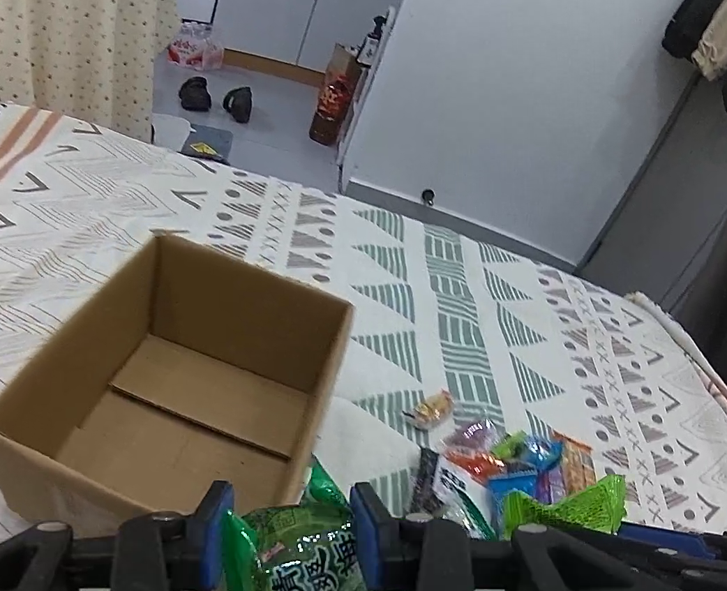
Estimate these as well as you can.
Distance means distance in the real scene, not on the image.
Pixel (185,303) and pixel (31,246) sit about 8.4 inches from each other.
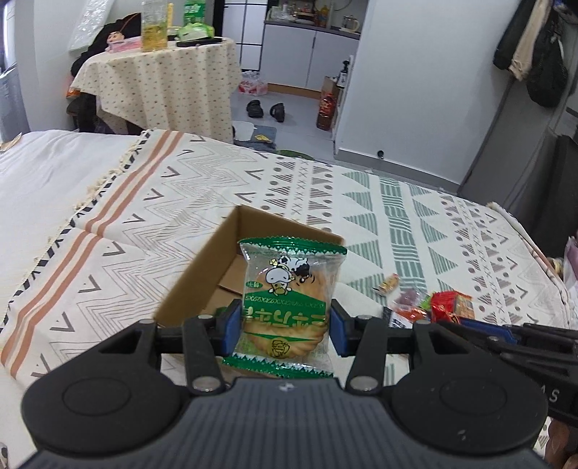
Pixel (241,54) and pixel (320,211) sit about 117.3 inches from each other.
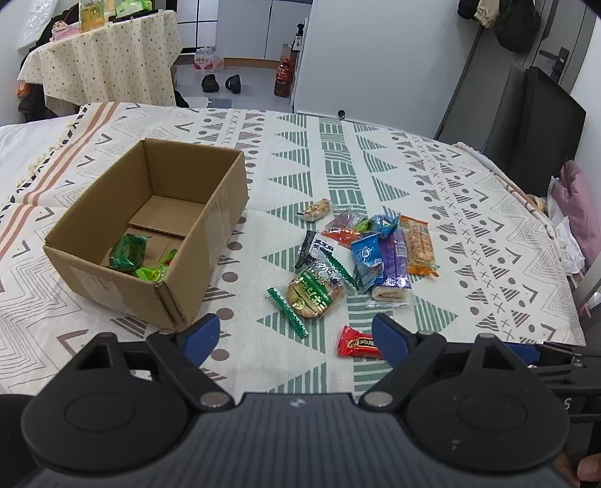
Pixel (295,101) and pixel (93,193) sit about 60.4 inches from each other.
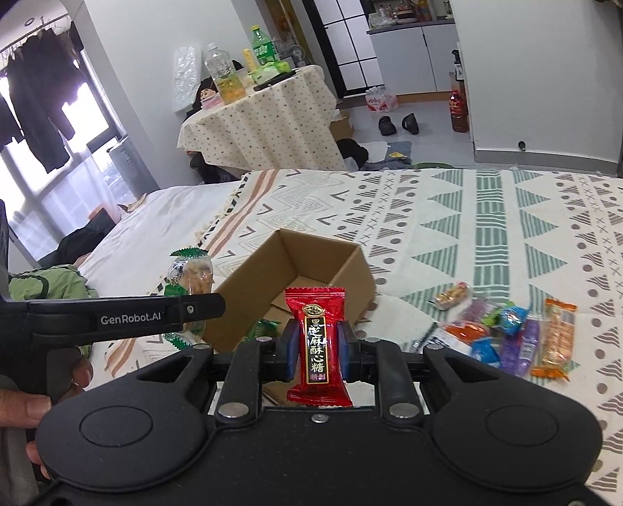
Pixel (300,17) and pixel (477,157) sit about 102.6 inches from each other.
